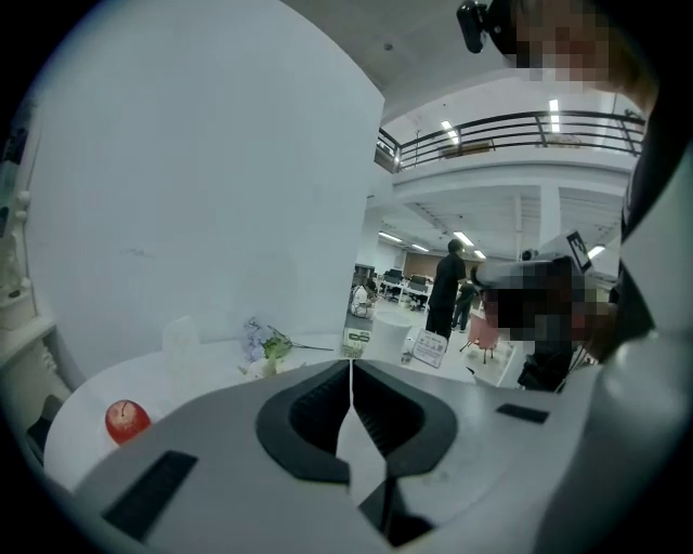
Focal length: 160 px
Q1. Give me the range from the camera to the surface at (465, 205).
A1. 255 cm

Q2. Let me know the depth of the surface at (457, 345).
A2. 300 cm

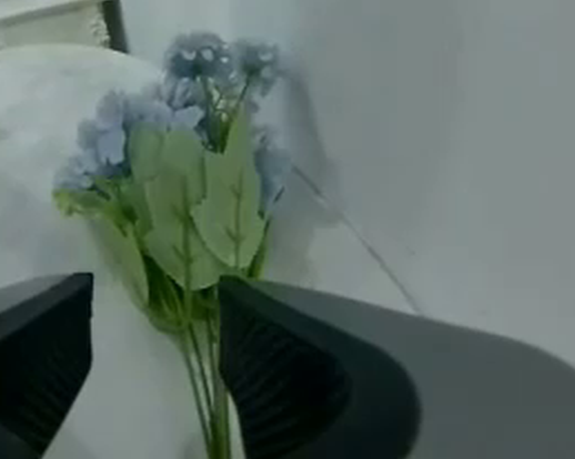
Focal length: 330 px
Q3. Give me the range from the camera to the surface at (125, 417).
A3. 14 cm

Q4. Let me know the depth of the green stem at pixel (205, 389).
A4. 16 cm

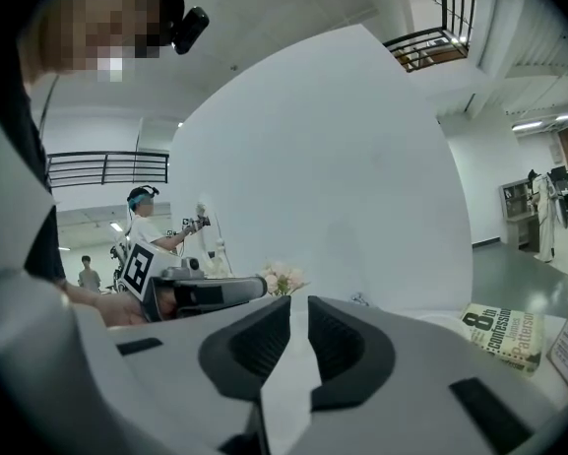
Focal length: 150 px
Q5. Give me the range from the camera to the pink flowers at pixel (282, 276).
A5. 40 cm

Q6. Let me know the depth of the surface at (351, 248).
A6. 54 cm

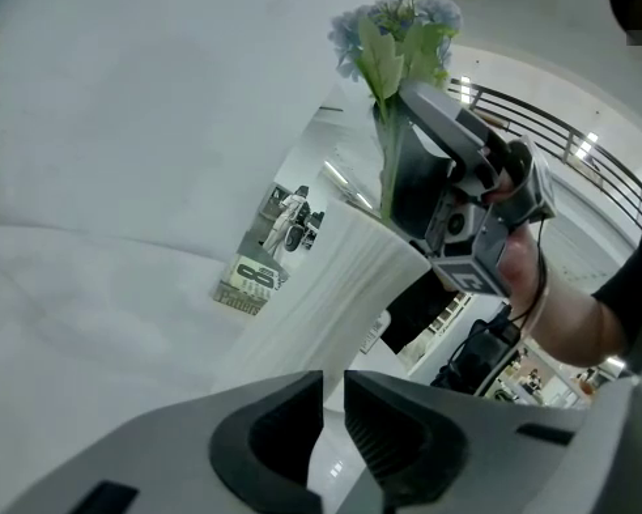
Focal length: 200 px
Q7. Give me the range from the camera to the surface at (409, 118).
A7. 13 cm

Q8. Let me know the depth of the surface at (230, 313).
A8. 33 cm

